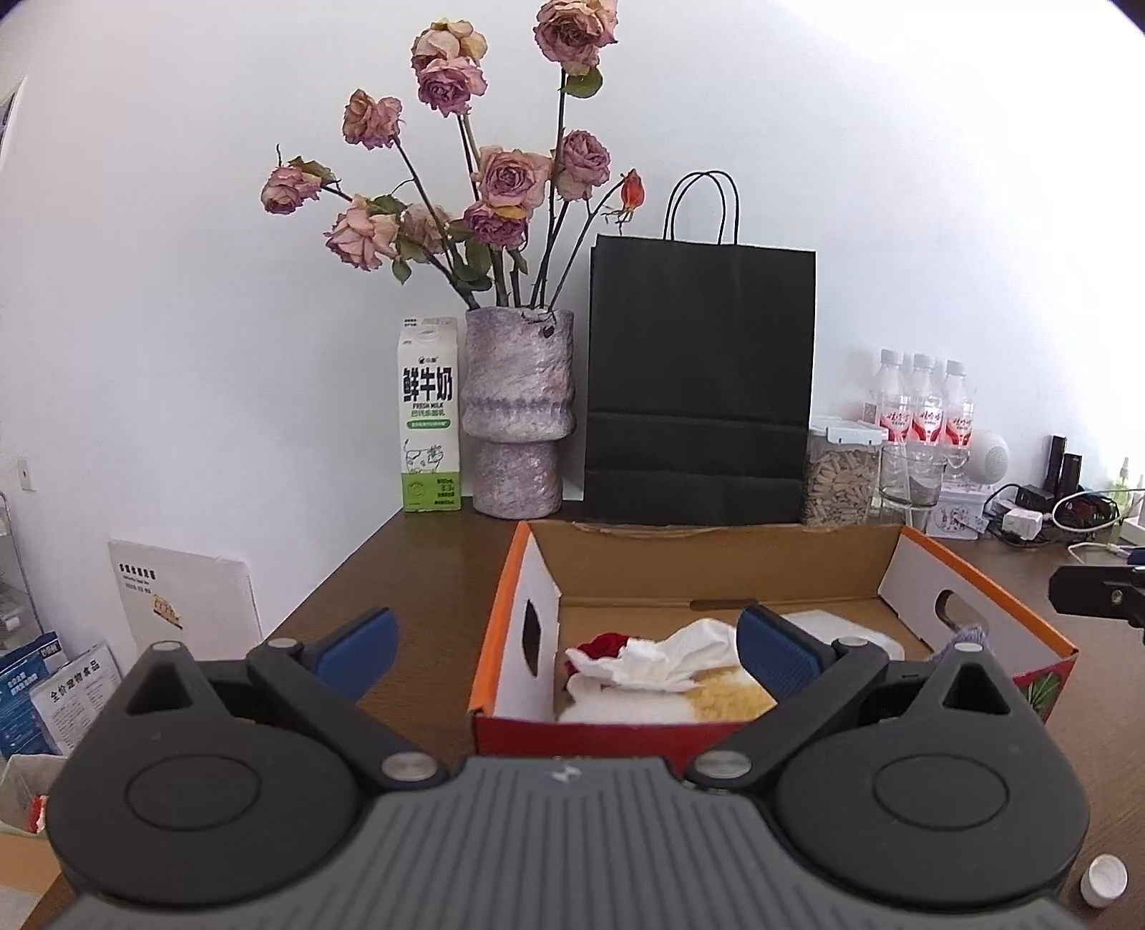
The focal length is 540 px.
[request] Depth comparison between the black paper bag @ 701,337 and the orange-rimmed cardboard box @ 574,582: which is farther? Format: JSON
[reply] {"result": "black paper bag"}
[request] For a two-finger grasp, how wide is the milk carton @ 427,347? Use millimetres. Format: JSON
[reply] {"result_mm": 69}
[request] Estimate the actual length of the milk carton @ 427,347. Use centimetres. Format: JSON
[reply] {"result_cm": 23.2}
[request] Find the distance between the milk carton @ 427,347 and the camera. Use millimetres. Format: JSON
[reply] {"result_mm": 591}
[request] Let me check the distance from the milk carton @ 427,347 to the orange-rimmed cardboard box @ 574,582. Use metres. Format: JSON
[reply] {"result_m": 0.337}
